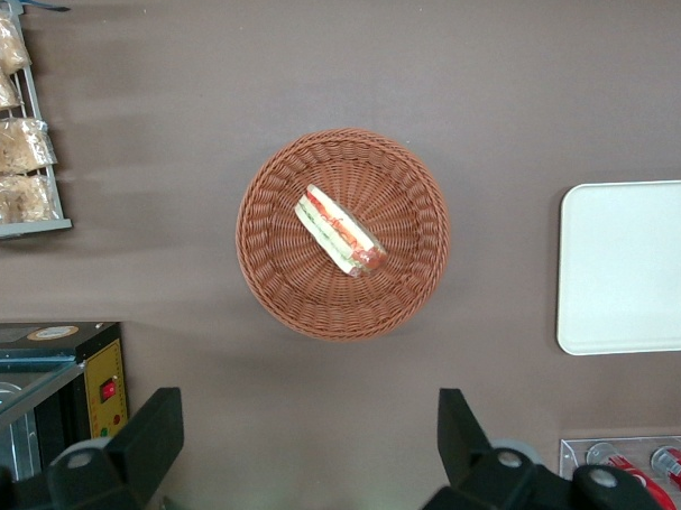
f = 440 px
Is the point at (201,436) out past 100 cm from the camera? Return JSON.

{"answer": false}

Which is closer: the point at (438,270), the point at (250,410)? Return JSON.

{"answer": "point at (438,270)"}

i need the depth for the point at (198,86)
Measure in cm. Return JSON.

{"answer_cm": 58.8}

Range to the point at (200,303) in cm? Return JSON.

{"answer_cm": 63.7}

